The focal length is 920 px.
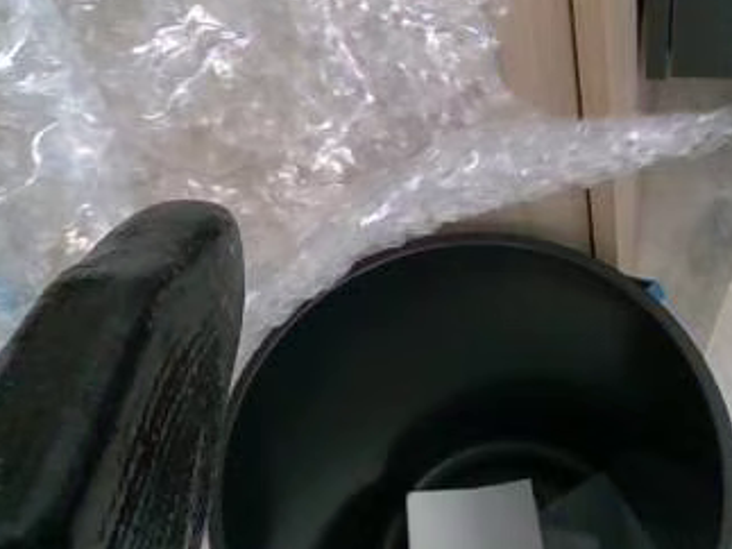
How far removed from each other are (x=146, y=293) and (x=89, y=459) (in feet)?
0.05

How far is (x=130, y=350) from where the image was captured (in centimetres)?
6.9

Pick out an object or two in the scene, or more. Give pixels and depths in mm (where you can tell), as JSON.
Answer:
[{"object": "white paper scrap", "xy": [474, 541], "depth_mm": 711}, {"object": "bubble wrap", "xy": [107, 46]}, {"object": "bin", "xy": [703, 441], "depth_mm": 487}]

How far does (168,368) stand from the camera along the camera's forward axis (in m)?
0.07

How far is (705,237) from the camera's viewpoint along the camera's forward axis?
820 millimetres

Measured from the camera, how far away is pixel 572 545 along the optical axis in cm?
69.7

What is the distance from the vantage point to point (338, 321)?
1.845 ft

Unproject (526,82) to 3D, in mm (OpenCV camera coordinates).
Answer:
(83, -100, 467)

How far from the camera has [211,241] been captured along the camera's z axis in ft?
0.29

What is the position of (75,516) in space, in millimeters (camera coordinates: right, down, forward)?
(-18, 15, 60)

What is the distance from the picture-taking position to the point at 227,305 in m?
0.09

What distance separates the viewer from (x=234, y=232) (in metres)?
0.10
